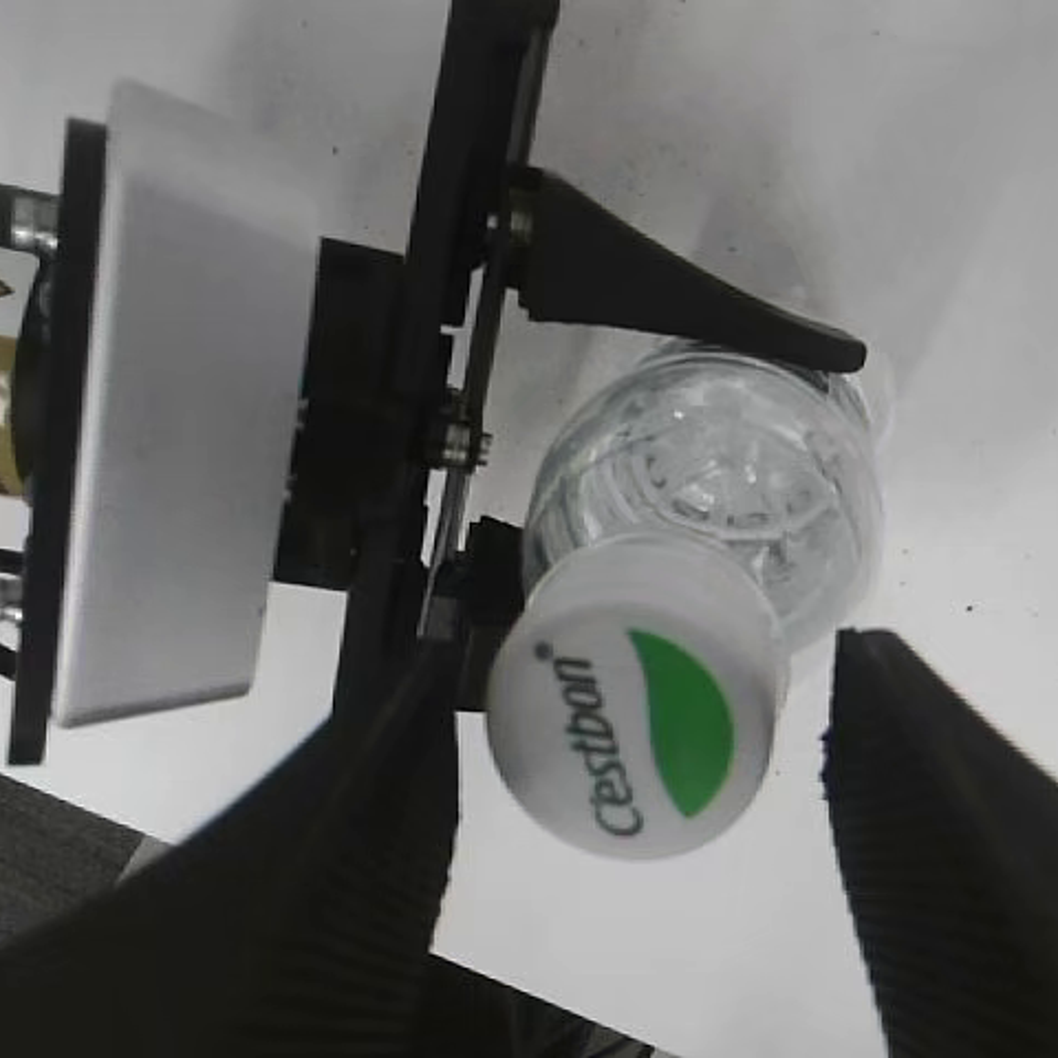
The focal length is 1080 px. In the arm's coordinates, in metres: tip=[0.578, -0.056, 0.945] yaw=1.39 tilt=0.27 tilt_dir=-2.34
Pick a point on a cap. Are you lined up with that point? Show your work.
Cap: at (633, 730)
Going straight down, the gripper lands at: (645, 716)
Gap right in the picture ≈ 0.002 m
Gap up in the picture ≈ 0.006 m
Picture right, in the arm's axes = (cos(yaw), sin(yaw)) = (cos(1.39), sin(1.39)) = (0.180, 0.984)
Picture up, in the arm's axes = (-sin(yaw), cos(yaw)) = (-0.984, 0.180)
Move = gap right * picture right + gap up * picture up = 0.002 * (0.180, 0.984) + 0.006 * (-0.984, 0.180) = (-0.006, 0.003) m
Target = tip + move = (0.578, -0.056) + (-0.006, 0.003) = (0.572, -0.053) m
Length of the move = sqrt((-0.006)^2 + 0.003^2) = 0.007 m
Lined up (within 0.02 m)? 0.007 < 0.02, so yes
